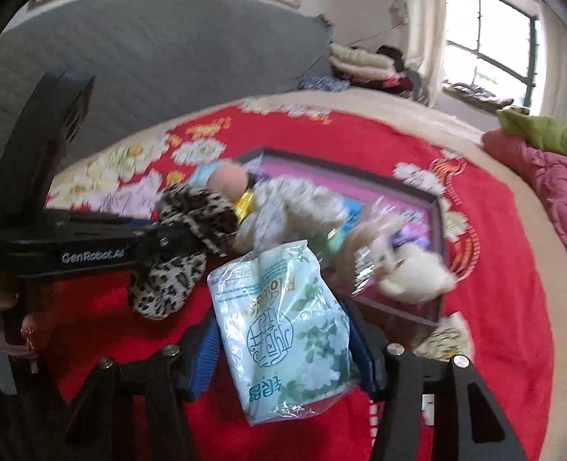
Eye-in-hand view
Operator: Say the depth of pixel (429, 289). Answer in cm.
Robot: 14.3 cm.
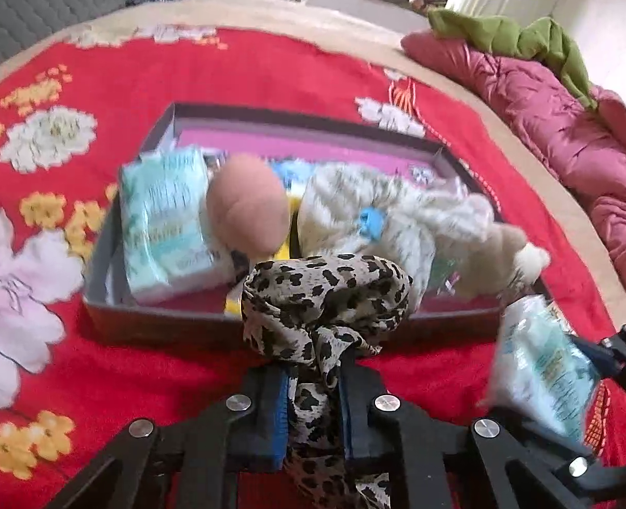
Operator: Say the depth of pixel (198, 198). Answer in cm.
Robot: 15.0 cm.
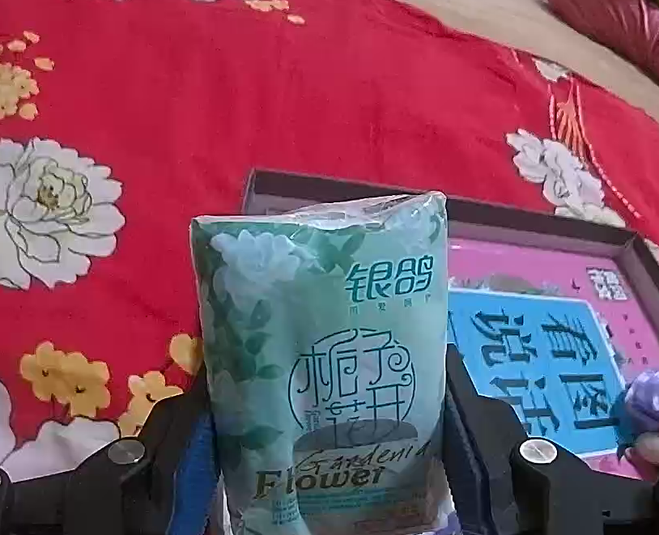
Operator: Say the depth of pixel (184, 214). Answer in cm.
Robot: 27.4 cm.
